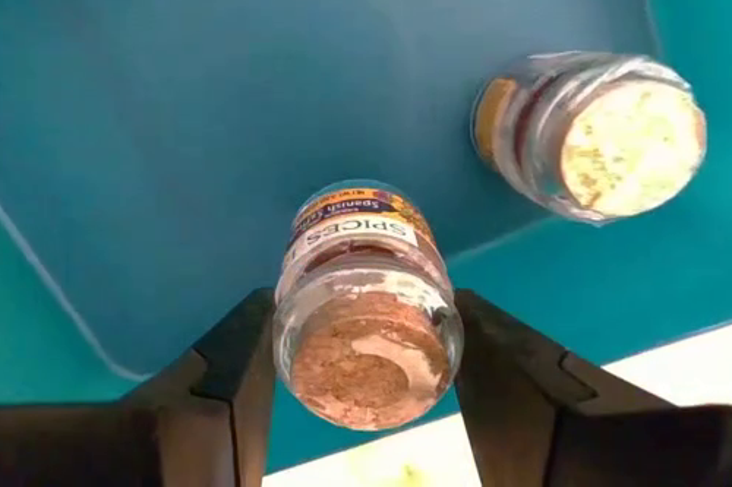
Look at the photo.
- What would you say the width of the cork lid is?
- approximately 3 centimeters
